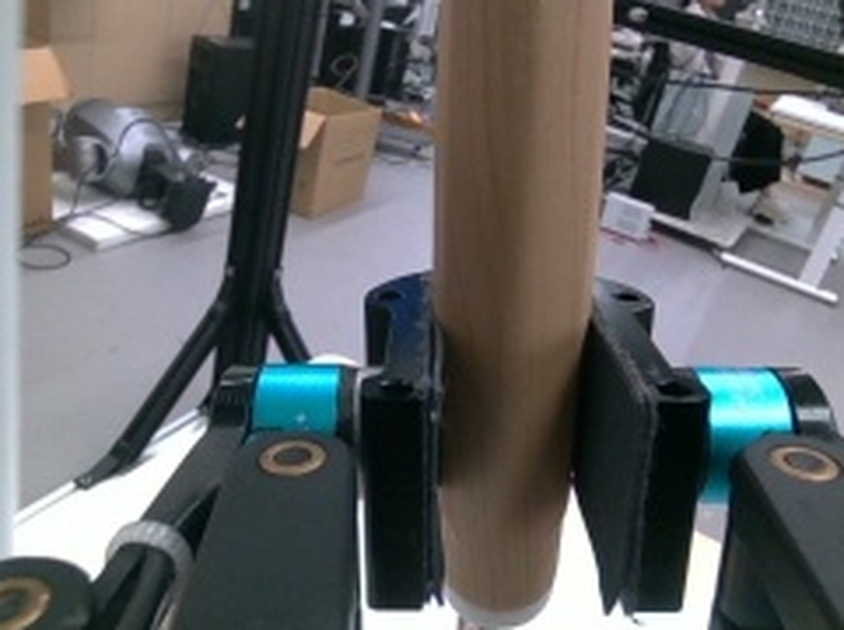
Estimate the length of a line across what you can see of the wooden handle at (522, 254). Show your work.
True size ≈ 1.9 cm
Endpoints: (435, 251), (592, 257)
Apparent size = √((592 - 435)² + (257 - 251)²) = 157 px
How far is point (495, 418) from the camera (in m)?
0.095
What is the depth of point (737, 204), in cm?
399.0
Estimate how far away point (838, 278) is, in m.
3.473
